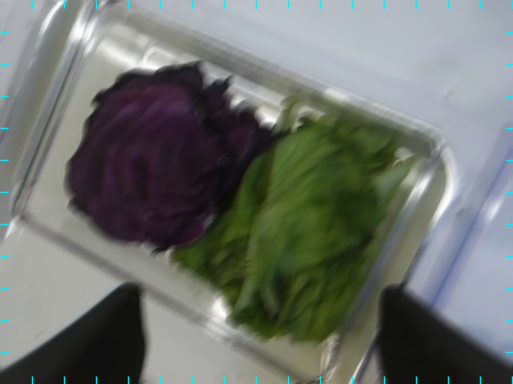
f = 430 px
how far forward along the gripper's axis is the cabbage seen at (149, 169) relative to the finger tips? 11.8 cm
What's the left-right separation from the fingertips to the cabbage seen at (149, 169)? 5.8 cm left
